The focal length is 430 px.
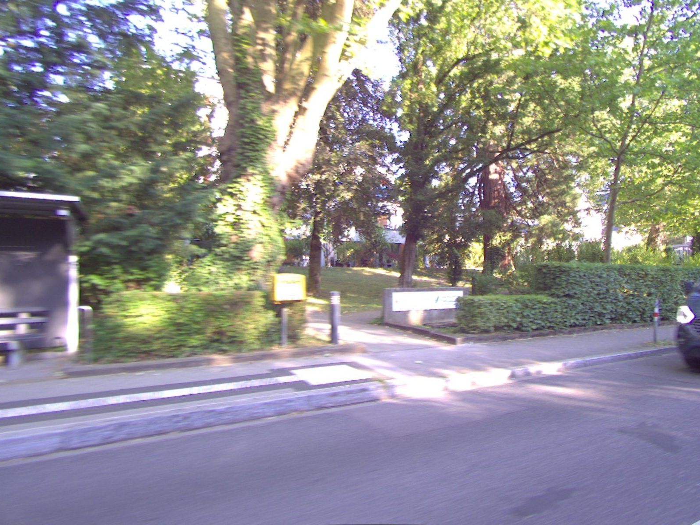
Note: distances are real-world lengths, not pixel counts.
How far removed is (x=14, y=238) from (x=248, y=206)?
12.0ft

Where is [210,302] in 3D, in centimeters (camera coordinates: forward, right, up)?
(725, -228, -63)

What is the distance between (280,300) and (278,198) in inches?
91.2

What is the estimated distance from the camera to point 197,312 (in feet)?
23.4

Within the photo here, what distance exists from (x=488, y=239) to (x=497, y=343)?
20.4 metres

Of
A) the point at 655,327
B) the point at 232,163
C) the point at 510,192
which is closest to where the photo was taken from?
the point at 232,163

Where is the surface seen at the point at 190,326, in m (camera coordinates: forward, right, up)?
(7.11, -2.55, -0.99)

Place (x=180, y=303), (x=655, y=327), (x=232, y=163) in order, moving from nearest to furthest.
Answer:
(x=180, y=303) → (x=232, y=163) → (x=655, y=327)

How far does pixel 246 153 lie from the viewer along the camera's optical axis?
8.61 meters

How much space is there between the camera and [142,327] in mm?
6878

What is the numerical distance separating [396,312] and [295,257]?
1976cm

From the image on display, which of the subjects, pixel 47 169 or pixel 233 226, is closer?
pixel 47 169

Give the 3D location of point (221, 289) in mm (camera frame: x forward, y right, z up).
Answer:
(8326, -2412, -488)

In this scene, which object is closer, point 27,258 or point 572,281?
point 27,258

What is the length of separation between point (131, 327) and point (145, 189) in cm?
240

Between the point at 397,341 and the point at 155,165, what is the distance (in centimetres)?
553

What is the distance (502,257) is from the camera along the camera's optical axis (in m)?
27.9

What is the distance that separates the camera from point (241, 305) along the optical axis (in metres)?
7.47

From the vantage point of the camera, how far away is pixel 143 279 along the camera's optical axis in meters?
8.13

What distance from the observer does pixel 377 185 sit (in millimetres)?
17881

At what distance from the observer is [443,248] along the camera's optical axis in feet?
73.6

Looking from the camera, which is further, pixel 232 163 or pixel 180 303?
pixel 232 163

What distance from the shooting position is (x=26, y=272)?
7.26 meters
